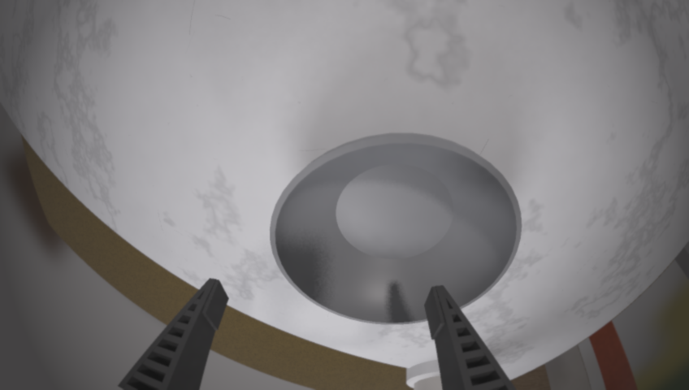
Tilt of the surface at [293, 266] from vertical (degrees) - 19 deg
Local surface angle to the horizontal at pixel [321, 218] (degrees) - 43 deg
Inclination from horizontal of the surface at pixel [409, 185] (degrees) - 0 deg
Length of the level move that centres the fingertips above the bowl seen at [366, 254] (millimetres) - 31 millimeters
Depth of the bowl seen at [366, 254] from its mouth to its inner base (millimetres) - 34 millimeters
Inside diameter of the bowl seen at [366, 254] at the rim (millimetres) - 116 millimeters
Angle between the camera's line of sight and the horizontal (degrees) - 57 deg
